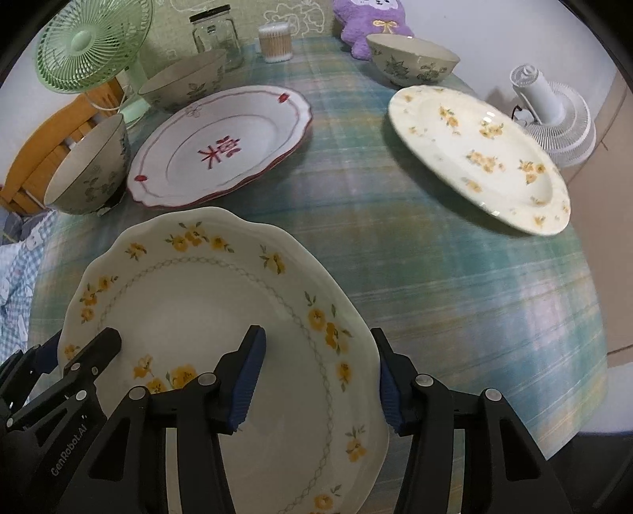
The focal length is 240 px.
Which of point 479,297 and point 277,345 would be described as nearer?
point 277,345

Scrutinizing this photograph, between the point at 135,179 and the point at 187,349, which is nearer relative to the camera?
the point at 187,349

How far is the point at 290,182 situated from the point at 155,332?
0.145 meters

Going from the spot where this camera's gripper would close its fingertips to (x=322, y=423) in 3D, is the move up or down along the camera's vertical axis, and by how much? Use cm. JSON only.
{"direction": "down", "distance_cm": 3.5}

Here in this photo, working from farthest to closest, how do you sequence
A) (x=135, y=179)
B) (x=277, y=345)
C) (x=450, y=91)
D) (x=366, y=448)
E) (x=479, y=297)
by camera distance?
(x=450, y=91)
(x=135, y=179)
(x=479, y=297)
(x=277, y=345)
(x=366, y=448)

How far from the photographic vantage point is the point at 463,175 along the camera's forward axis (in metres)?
0.136

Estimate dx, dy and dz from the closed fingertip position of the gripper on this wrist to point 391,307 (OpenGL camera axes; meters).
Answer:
(0.045, 0.015, -0.012)

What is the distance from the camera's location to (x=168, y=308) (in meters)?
0.130

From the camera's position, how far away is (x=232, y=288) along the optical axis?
129 mm

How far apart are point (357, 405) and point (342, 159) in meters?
0.180

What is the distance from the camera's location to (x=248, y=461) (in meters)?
0.096

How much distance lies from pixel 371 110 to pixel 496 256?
196 mm

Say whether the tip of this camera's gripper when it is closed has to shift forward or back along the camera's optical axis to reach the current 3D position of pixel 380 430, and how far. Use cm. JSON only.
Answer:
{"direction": "back", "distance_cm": 4.9}

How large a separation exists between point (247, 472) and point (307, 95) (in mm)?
353

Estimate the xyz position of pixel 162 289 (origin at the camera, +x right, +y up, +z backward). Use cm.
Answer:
(-9.6, -1.1, -13.1)

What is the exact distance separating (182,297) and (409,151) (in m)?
0.216

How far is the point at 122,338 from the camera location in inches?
4.75

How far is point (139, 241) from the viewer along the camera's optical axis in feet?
0.407

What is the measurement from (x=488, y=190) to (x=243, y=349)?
0.583 feet

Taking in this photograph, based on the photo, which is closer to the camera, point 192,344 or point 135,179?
point 192,344

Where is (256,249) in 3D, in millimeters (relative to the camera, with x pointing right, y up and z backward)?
(-29, 11, -120)

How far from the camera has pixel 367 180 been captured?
0.584 feet

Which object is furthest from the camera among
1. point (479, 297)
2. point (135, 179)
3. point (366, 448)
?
point (135, 179)

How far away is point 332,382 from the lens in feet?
0.336

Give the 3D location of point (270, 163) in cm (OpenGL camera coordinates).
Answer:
(-2.9, 7.1, -14.7)

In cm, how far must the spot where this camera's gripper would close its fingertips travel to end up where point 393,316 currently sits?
4.7

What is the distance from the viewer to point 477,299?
0.452 ft
